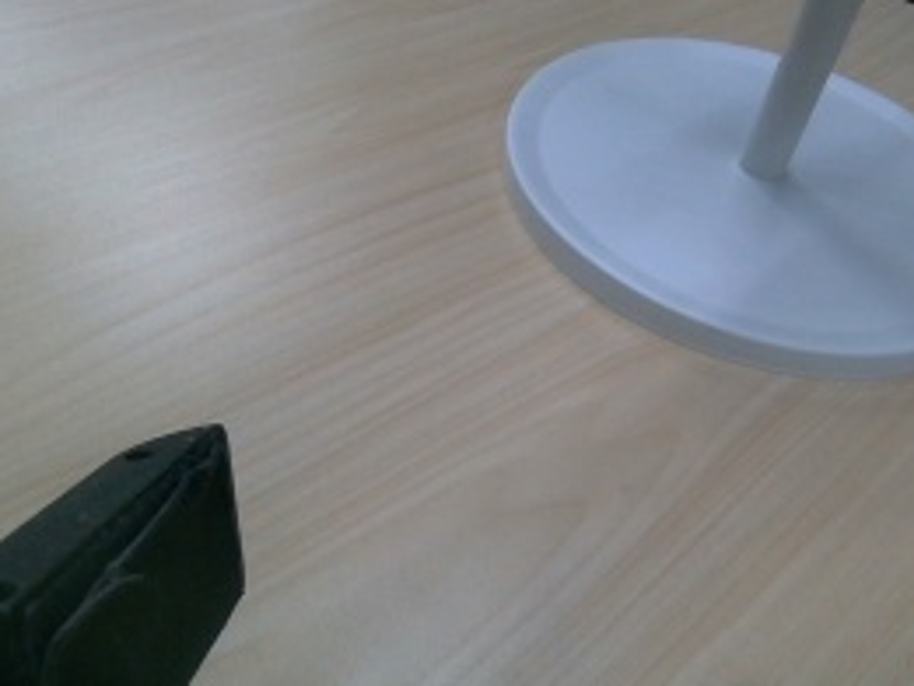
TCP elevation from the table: 0.08 meters
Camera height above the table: 0.18 meters
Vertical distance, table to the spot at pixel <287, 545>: 0.00 meters
